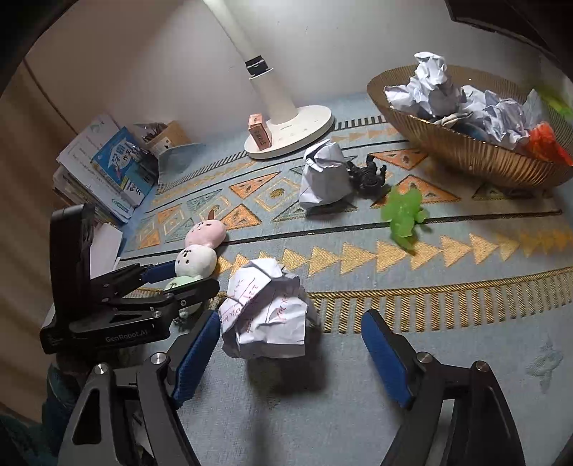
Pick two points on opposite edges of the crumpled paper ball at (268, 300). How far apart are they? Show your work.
Physical size ≈ 5.6 cm
Endpoints: (267, 258), (271, 358)
Size in the image = √((271 − 267)² + (358 − 258)²) = 100 px
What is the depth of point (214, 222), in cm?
23.6
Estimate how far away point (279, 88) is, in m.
0.287
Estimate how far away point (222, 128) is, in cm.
43.4
